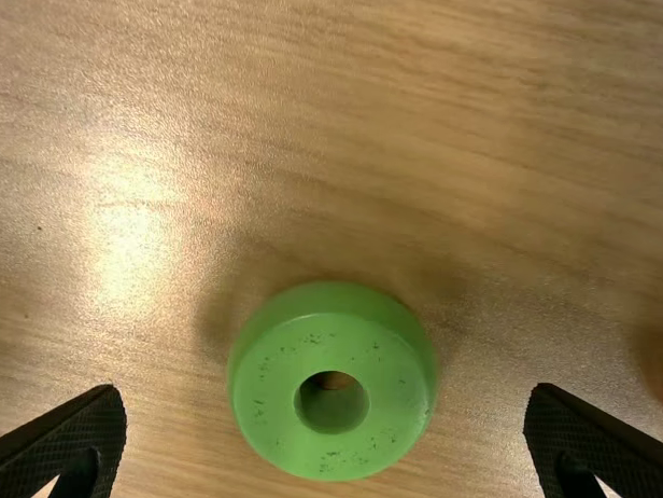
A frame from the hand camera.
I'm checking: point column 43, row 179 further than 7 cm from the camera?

Yep

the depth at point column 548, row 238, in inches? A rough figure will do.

4 in

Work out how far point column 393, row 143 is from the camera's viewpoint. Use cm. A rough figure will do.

10 cm

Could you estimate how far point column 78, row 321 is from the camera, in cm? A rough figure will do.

11 cm

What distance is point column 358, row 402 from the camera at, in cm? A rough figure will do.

10 cm

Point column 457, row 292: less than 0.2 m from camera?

Yep

